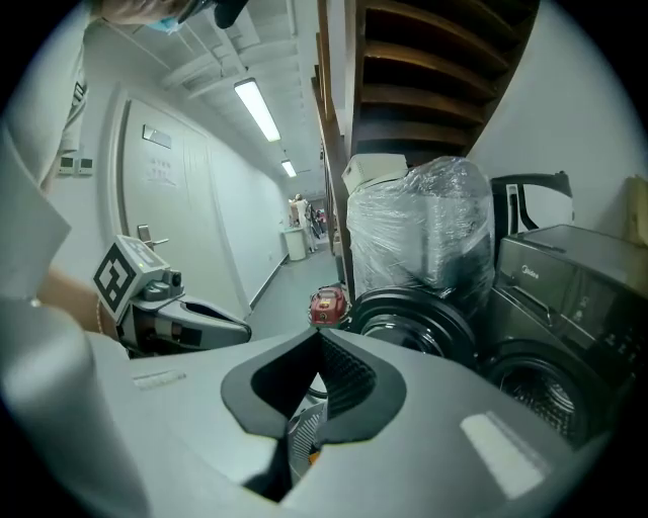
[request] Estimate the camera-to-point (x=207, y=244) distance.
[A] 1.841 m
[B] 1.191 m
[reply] B
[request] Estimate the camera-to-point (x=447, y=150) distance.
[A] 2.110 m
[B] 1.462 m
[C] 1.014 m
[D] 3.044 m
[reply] C
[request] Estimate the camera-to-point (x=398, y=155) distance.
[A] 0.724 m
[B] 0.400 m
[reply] A
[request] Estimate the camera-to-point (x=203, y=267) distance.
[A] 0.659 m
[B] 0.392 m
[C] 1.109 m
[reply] C
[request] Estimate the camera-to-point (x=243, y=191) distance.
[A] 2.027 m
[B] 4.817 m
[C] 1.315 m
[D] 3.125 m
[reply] A
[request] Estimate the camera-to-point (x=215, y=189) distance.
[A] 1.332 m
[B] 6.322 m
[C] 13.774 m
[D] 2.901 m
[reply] A
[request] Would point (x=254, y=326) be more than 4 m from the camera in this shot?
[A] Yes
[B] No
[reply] B
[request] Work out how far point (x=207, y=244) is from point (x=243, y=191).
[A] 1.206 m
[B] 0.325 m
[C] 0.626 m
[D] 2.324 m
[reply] A
